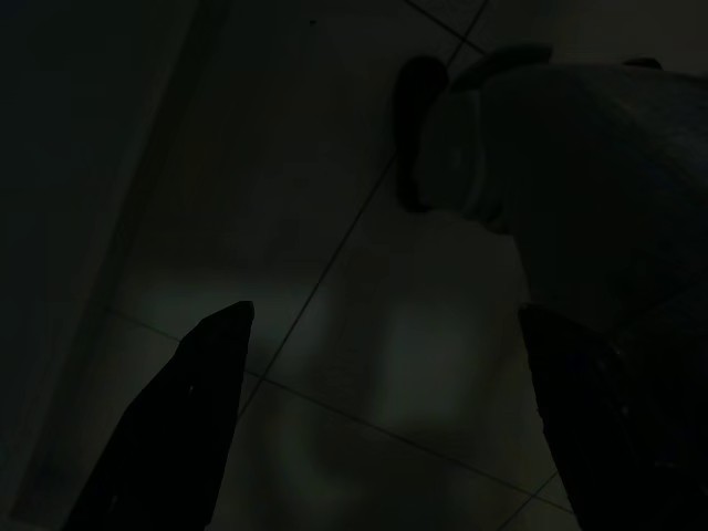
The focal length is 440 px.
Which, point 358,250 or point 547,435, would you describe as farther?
point 358,250

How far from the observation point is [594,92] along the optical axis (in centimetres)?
14.7

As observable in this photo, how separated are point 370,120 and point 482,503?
2.311 ft

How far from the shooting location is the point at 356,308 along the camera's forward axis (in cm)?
62.8

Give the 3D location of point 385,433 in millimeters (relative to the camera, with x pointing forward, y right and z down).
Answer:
(726, 52, 274)

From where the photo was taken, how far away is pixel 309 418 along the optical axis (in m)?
0.701

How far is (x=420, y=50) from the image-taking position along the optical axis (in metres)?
0.510

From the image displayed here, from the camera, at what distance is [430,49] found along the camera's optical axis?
0.509 metres

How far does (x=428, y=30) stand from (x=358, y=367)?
459 mm

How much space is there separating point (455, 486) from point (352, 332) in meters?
0.382

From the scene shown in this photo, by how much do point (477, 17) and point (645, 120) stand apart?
454 millimetres

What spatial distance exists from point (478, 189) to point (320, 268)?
393 millimetres

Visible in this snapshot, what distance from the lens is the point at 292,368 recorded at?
2.176ft

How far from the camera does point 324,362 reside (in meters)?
0.659

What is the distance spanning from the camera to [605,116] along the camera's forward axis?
13.9 cm

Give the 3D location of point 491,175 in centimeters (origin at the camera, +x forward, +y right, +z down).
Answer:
(21.3, 6.6, -4.4)

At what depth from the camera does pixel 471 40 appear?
0.518 metres

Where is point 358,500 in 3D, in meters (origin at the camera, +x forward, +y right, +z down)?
(0.789, 0.009, 0.421)
